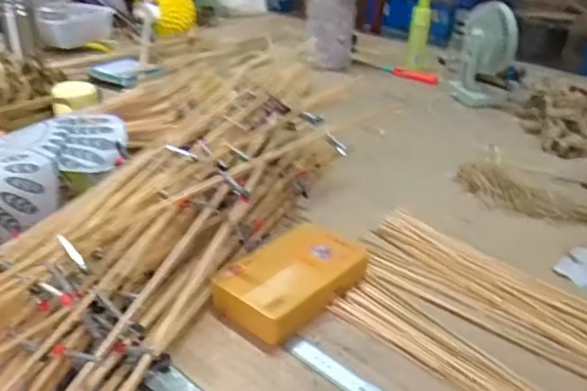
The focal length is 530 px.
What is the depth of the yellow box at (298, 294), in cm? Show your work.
Edge pixels: (232, 327), (342, 236)
Real span: about 17.4 cm
Span in pixels = sqrt((342 - 232)^2 + (327 - 236)^2) = 143 px
Depth = focal length * real span / span in pixels = 530 * 17.4 / 143 = 64.5 cm
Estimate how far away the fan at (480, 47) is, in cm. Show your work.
Edge pixels: (498, 0), (474, 107)
Real span: about 25.4 cm
Span in pixels = sqrt((498 - 474)^2 + (107 - 0)^2) = 110 px
Depth = focal length * real span / span in pixels = 530 * 25.4 / 110 = 122.4 cm
